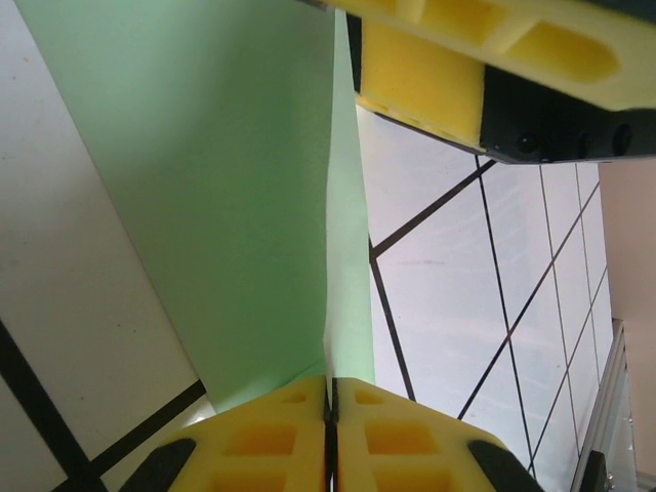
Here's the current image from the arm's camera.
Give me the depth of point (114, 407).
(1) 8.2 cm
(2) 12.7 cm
1
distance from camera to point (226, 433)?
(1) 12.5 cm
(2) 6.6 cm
2
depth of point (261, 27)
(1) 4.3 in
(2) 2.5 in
1
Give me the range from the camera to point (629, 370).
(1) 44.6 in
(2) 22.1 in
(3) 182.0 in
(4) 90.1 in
2
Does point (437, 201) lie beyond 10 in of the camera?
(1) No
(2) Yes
1
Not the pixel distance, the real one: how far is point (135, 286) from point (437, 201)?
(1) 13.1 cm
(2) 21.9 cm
1
